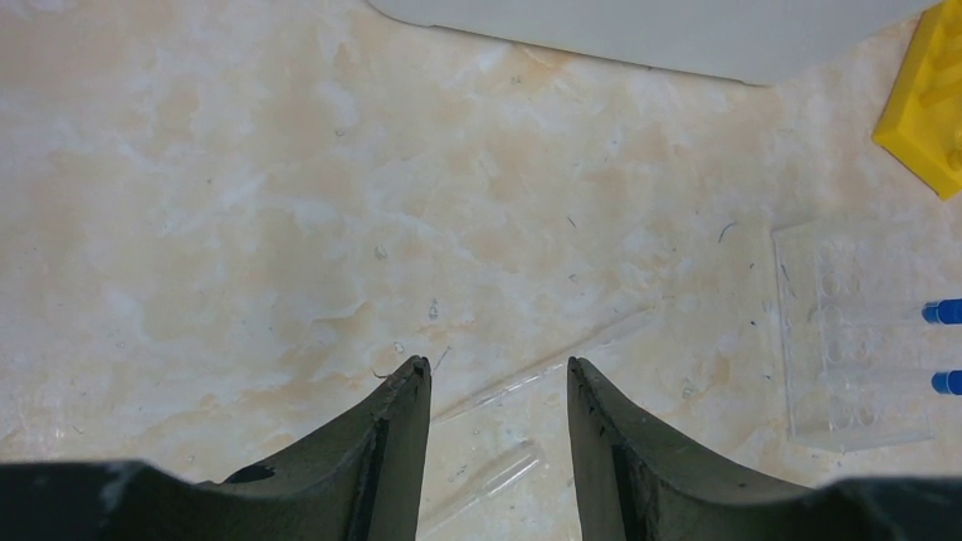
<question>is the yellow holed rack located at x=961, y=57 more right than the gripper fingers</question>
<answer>yep</answer>
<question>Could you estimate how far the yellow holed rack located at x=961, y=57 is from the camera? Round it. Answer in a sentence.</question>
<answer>That's 37 centimeters.</answer>
